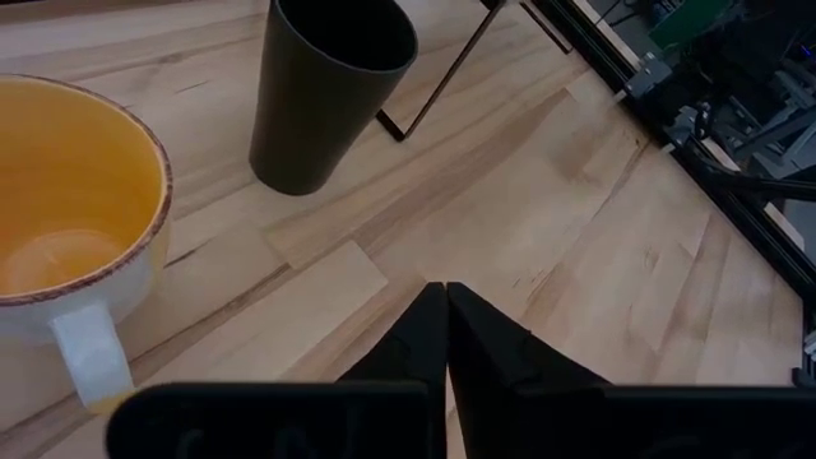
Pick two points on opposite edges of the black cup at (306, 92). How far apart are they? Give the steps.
Actual size ≈ 6.7 cm
Endpoints: (261, 87), (382, 102)
Size in pixels = sqrt((382 - 261)^2 + (102 - 87)^2) = 122 px
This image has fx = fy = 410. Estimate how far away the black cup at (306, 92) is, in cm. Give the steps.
Distance from the camera = focal length * actual size / size in pixels = 410 * 6.7 / 122 = 22.5 cm
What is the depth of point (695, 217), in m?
0.56
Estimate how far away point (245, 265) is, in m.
0.25
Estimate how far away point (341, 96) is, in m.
0.21
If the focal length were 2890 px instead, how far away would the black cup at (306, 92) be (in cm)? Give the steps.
Distance from the camera = focal length * actual size / size in pixels = 2890 * 6.7 / 122 = 158.7 cm
